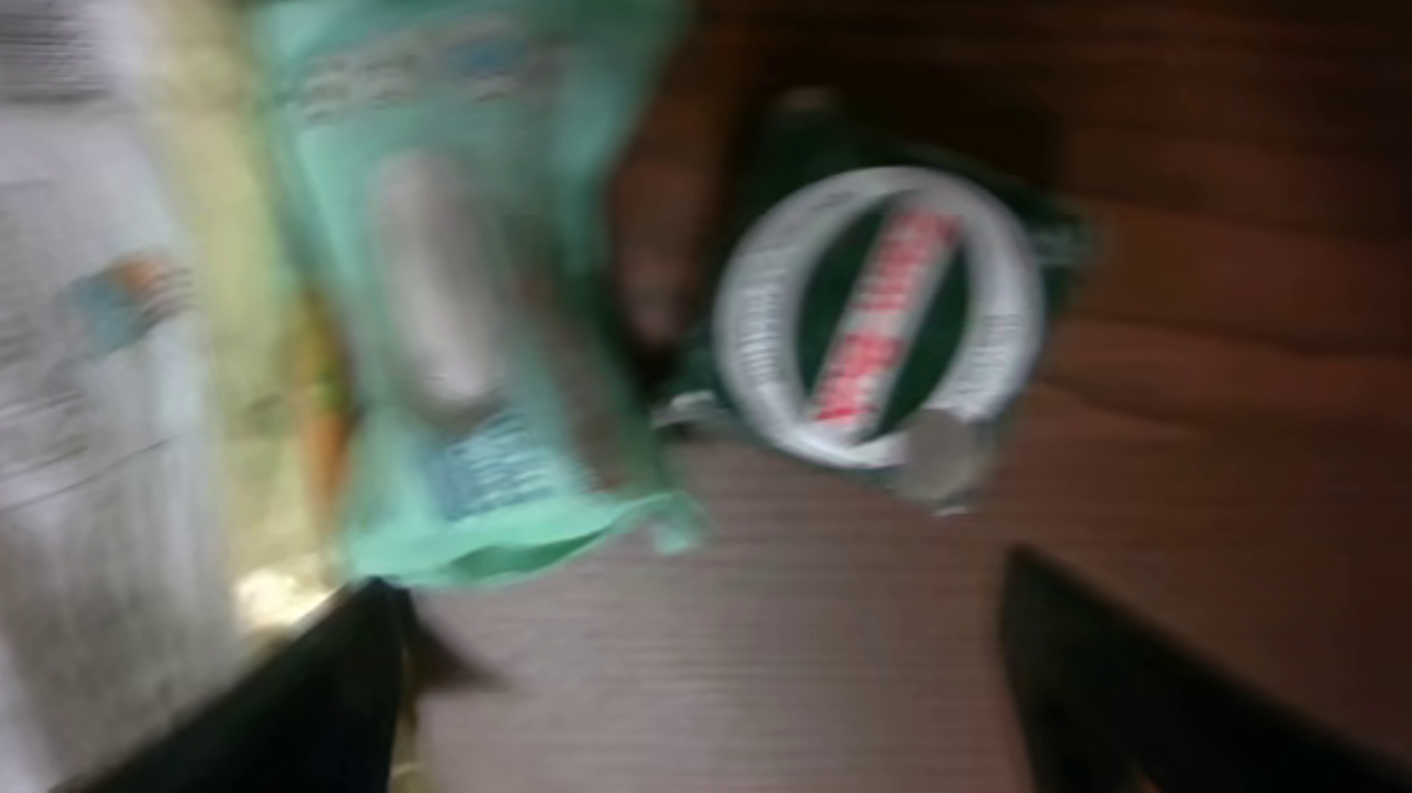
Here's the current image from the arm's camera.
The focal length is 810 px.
If the image were cropped to keep only x >= width / 2, would the teal packet at (462, 46) be cut out?
Answer: yes
If the gripper were lined up over the green packet at (904, 258) but meant to reach the teal packet at (462, 46), which way should it shift in the image, right or left?
Answer: left
If the robot must leave behind whichever item appears nearer the top of the photo, which of the teal packet at (462, 46) or the green packet at (904, 258) does it take?
Answer: the green packet
A curtain is lowered over the photo from its top edge. Which of the teal packet at (462, 46) or the green packet at (904, 258) gets covered first?
Answer: the teal packet
